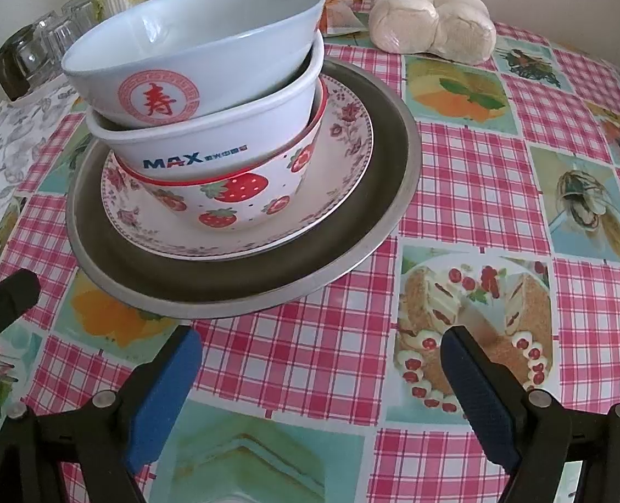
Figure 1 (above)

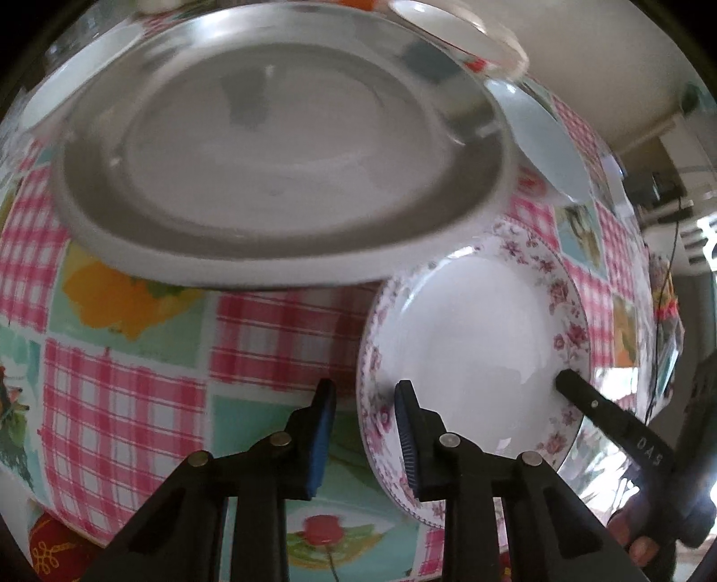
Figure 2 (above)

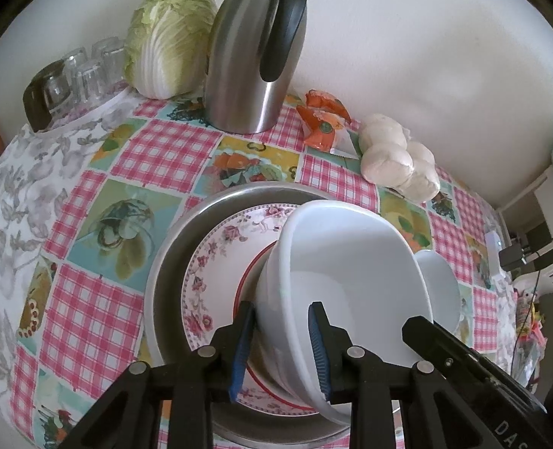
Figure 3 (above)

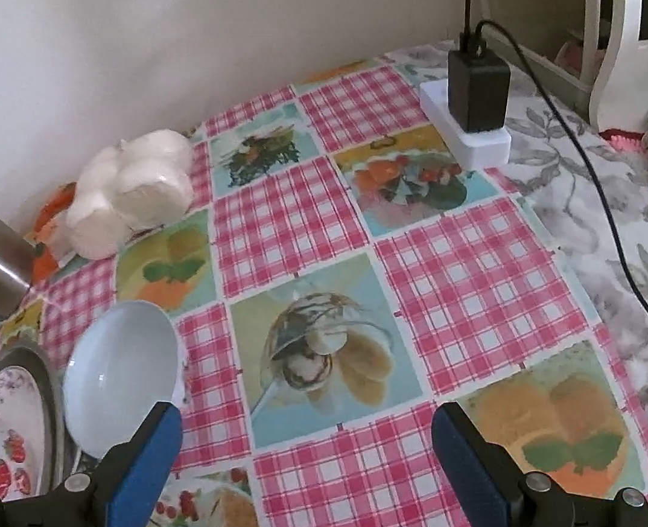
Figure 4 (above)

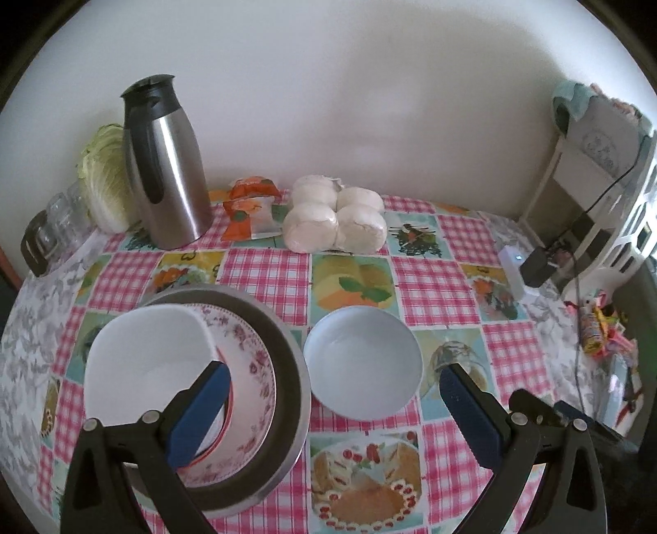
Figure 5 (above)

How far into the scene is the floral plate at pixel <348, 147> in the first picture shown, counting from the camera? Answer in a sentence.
The camera sees the floral plate at pixel <348, 147> in the first picture shown at a depth of 20.6 centimeters.
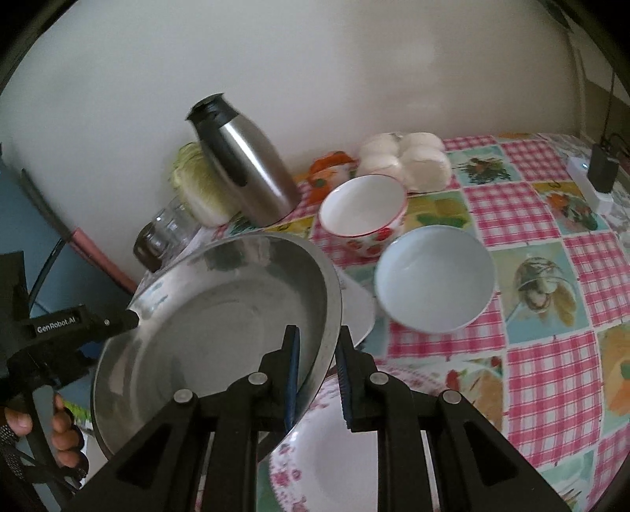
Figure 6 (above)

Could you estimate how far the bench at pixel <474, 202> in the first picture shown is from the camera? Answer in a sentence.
The camera depth at the bench at pixel <474, 202> in the first picture shown is 23.2 centimeters.
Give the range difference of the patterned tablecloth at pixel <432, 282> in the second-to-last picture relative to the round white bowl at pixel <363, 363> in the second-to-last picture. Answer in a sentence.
The range offset of the patterned tablecloth at pixel <432, 282> in the second-to-last picture beyond the round white bowl at pixel <363, 363> in the second-to-last picture is 10.5 centimeters.
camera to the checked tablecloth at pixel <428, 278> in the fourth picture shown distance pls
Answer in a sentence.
Relative to the camera, the checked tablecloth at pixel <428, 278> in the fourth picture shown sits at a depth of 25.4 centimeters.
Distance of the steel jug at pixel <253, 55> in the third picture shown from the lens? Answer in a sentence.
The camera depth at the steel jug at pixel <253, 55> in the third picture shown is 22.7 centimeters.
